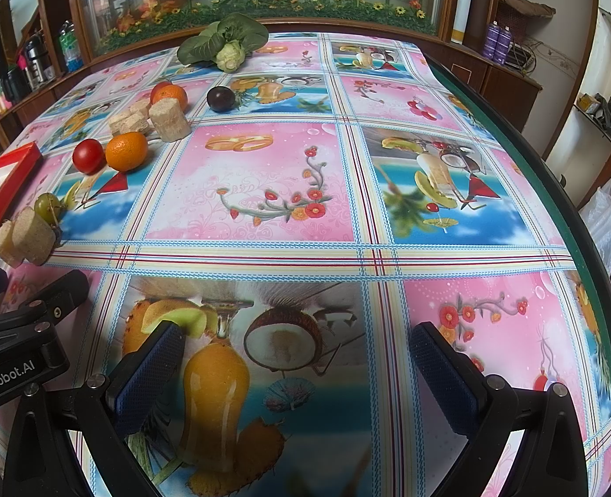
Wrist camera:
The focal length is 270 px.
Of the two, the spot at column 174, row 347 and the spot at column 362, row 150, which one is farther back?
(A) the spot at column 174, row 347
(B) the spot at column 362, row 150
B
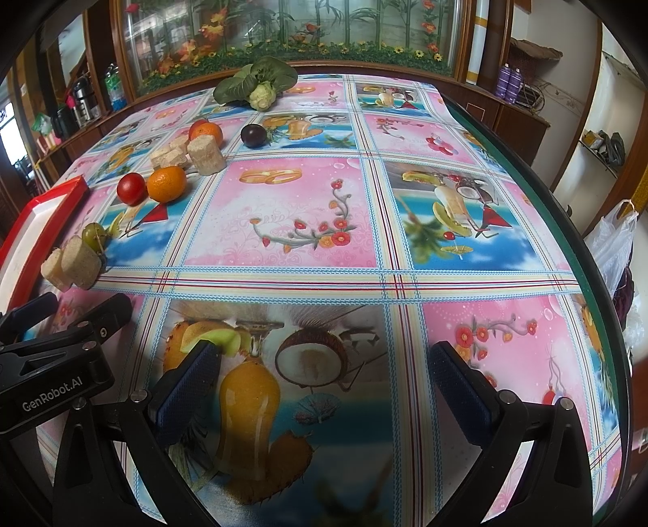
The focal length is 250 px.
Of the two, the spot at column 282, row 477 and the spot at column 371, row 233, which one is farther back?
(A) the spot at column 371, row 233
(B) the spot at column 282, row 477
A
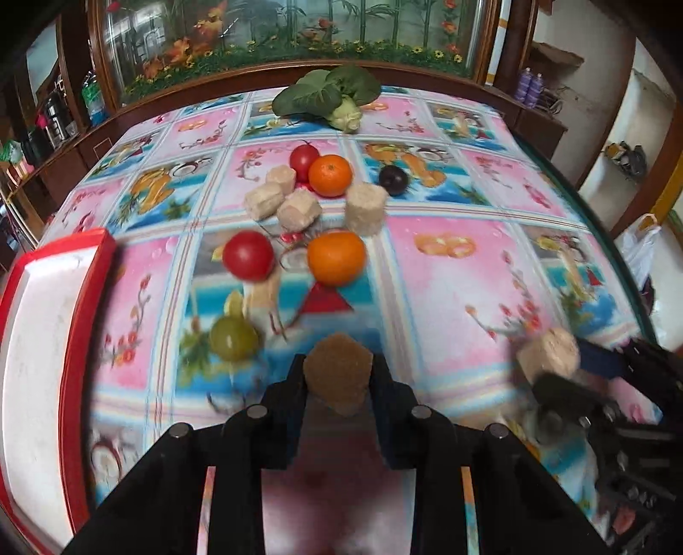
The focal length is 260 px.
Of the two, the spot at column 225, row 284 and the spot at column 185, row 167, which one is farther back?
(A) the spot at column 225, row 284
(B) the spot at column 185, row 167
B
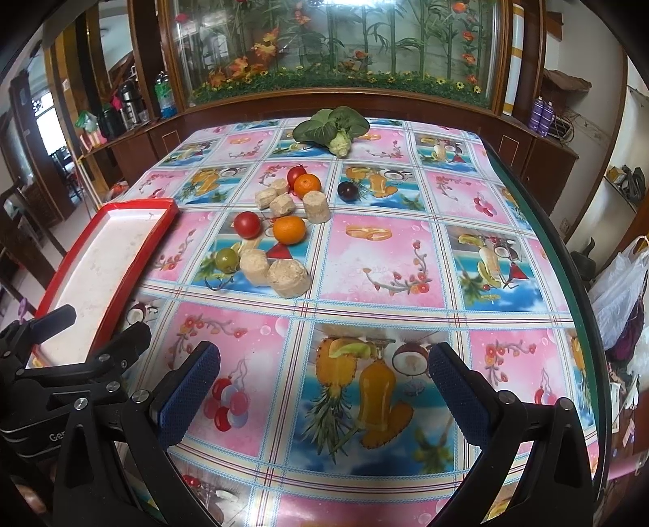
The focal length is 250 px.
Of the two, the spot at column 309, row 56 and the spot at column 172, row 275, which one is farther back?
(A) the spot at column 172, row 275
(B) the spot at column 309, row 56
B
